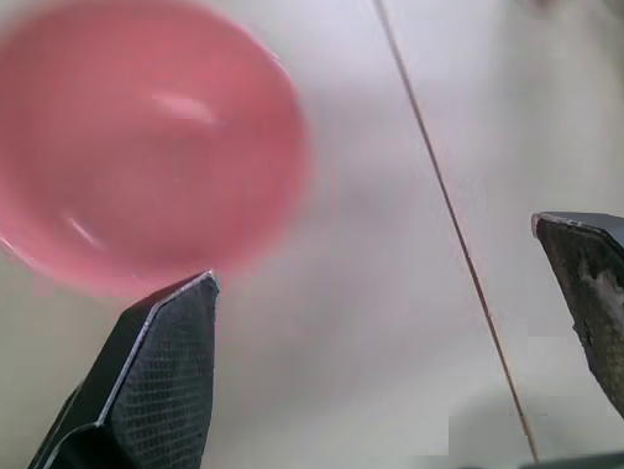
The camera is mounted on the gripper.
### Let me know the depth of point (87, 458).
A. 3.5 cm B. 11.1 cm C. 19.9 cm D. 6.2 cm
D

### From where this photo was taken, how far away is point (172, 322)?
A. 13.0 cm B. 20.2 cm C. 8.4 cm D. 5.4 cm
C

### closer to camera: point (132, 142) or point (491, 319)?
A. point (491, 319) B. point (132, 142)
B

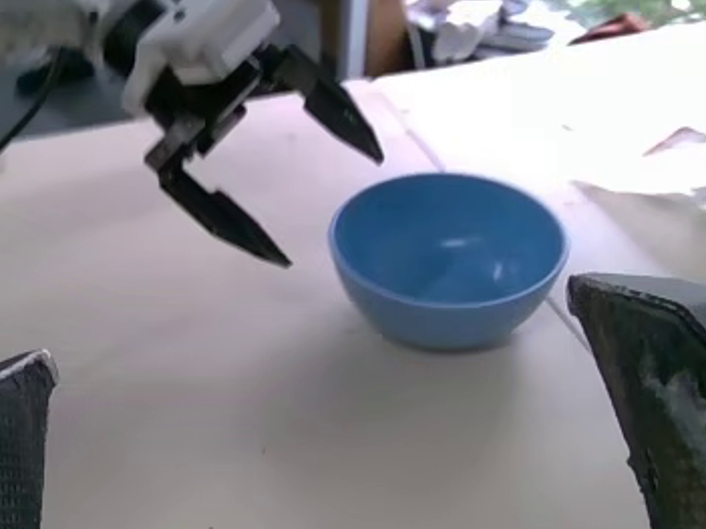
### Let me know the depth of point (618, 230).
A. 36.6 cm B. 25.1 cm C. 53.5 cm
C

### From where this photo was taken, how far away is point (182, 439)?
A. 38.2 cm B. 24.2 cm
A

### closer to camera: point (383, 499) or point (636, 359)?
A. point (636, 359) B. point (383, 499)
A

